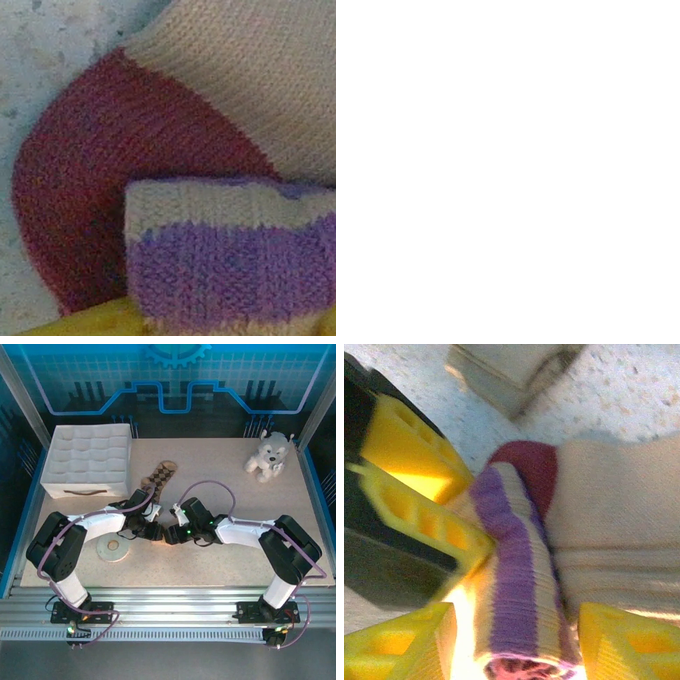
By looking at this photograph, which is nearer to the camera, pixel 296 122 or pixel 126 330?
pixel 126 330

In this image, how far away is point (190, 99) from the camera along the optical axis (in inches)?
3.81

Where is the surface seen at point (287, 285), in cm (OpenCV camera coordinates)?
(1.8, 1.7, 7.7)

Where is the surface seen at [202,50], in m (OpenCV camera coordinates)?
(0.006, -0.022, 0.094)

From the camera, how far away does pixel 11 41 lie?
91mm

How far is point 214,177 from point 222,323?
28mm

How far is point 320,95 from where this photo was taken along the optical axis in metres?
0.10

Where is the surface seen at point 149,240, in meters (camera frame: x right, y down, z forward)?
(-0.003, 0.011, 0.081)

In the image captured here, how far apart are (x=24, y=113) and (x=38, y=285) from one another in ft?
0.11

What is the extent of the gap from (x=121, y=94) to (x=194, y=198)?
0.02 metres

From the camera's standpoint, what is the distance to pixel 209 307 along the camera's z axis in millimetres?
78

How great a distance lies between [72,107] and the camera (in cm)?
9.0

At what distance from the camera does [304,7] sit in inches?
3.95

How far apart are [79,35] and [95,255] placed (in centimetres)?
3.9

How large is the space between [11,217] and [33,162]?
0.045 feet

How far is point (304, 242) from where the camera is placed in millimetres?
81

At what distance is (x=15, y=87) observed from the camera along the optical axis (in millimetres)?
93

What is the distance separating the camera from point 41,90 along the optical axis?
0.308 feet

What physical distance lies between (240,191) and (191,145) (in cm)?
1.4

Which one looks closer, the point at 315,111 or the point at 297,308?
the point at 297,308
